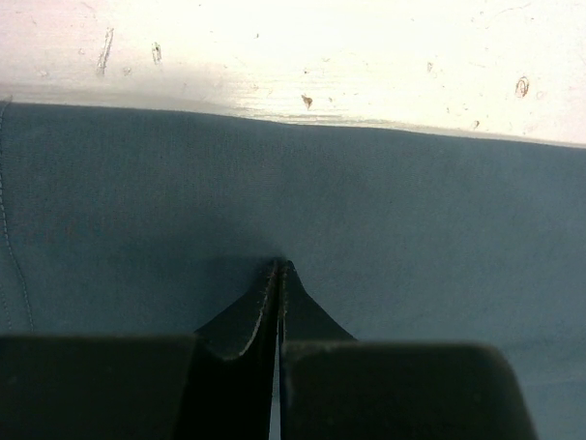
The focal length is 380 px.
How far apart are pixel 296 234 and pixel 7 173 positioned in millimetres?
100

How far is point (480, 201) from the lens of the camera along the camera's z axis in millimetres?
163

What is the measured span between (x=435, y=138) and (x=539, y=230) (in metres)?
0.070

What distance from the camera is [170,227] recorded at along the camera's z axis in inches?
5.40

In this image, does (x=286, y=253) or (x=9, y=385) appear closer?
(x=9, y=385)

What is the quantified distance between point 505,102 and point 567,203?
5.8 cm

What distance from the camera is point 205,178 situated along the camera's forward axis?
0.136 m

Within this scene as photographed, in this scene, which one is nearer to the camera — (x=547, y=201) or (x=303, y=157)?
(x=303, y=157)

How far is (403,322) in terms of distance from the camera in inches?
6.62

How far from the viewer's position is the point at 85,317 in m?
0.137

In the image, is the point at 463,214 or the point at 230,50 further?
the point at 463,214

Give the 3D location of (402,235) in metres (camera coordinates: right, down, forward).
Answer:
(0.046, 0.007, 0.158)

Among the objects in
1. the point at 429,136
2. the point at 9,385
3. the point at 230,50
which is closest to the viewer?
the point at 9,385

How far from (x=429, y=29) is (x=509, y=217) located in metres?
0.088

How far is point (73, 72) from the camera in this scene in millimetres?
120

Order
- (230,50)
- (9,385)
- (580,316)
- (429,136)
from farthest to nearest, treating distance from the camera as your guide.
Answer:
(580,316)
(429,136)
(230,50)
(9,385)

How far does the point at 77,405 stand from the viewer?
3.0 centimetres

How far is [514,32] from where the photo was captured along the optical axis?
0.506 ft

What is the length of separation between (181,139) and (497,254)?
0.475ft

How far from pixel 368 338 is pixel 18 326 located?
136mm

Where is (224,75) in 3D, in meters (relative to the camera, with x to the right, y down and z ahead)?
(-0.024, -0.050, 0.131)

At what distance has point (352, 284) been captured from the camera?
0.519ft

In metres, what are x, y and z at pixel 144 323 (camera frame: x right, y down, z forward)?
(-0.057, 0.039, 0.143)
